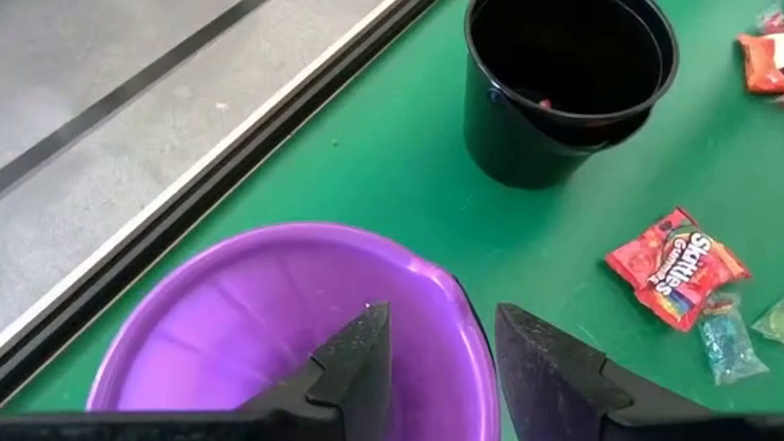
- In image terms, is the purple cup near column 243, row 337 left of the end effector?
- Yes
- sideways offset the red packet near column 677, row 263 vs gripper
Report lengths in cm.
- 20.2cm to the right
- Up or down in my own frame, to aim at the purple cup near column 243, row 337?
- Down
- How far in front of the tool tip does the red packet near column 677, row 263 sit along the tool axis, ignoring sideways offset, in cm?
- 21.7cm
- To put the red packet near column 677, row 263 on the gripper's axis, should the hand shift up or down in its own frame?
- Down
